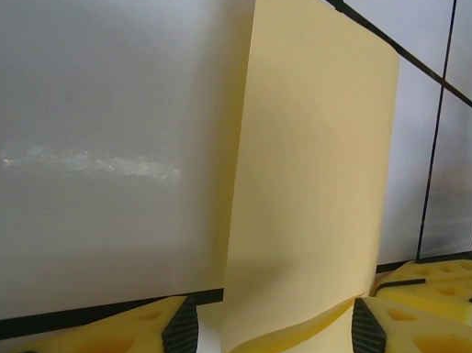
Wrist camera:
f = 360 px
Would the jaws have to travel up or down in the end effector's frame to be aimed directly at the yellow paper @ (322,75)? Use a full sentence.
For pointing at the yellow paper @ (322,75), the required vertical shift in the end effector's frame is up.
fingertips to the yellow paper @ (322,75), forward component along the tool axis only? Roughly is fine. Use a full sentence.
Measured along the approach axis, the fingertips are short of the yellow paper @ (322,75) by 5 centimetres.
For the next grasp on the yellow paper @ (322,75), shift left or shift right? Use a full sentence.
For alignment with the yellow paper @ (322,75), the direction of travel is right.
